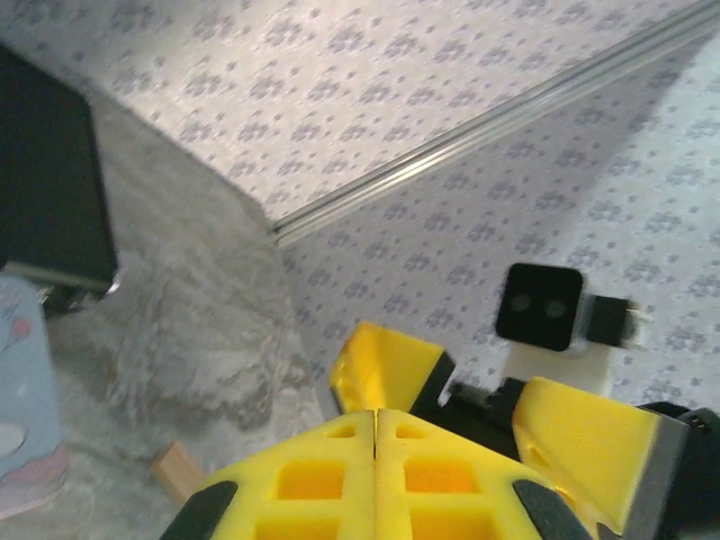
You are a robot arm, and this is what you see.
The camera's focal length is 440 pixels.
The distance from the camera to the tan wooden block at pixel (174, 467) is 39 cm.
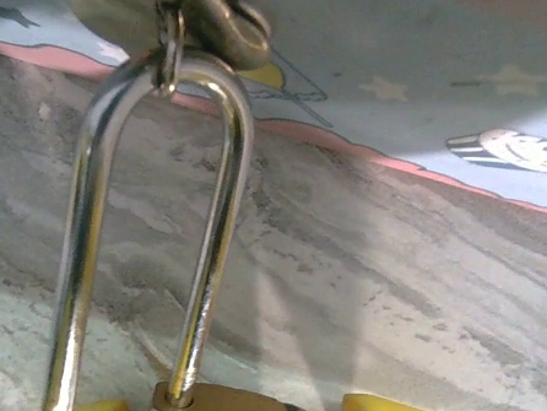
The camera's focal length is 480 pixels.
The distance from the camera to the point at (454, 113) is 7 cm.
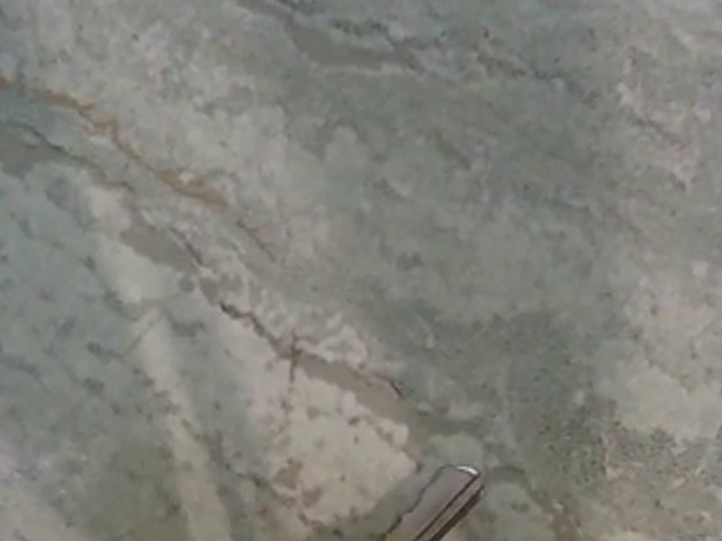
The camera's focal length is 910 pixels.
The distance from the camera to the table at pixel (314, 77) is 9 cm.
